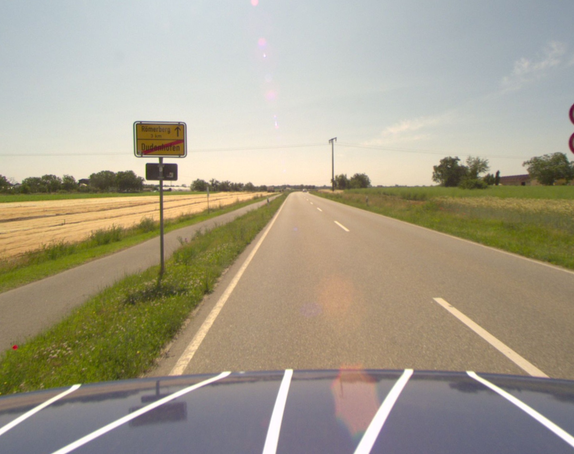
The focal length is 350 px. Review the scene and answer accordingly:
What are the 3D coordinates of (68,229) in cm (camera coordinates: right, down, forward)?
(-1522, 11, 2491)

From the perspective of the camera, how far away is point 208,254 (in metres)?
9.00

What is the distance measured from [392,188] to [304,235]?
2464 inches

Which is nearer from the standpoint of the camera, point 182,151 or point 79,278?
point 182,151

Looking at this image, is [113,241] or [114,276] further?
[113,241]

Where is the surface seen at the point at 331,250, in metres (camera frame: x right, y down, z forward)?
(1.20, 0.61, 9.55)

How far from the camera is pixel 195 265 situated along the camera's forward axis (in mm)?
7964

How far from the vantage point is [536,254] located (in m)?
8.30

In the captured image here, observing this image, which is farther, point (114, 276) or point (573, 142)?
point (114, 276)

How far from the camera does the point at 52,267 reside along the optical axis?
392 inches

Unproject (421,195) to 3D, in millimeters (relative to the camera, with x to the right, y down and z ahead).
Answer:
(17521, -4236, 45838)

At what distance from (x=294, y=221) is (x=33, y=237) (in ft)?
47.3

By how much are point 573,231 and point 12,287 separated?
583 inches

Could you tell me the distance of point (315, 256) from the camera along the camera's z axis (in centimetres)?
879

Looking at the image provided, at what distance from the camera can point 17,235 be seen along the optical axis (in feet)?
69.0

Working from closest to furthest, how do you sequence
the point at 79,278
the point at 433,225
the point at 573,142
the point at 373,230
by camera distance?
the point at 573,142 < the point at 79,278 < the point at 373,230 < the point at 433,225

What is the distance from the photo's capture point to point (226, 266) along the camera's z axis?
760 centimetres

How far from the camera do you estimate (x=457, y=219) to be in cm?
1620

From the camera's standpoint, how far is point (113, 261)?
1100cm

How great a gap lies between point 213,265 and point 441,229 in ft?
30.8

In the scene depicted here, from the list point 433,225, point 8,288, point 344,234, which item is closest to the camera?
point 8,288

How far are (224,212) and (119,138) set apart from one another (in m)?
25.6

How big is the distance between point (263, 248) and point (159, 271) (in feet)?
9.64
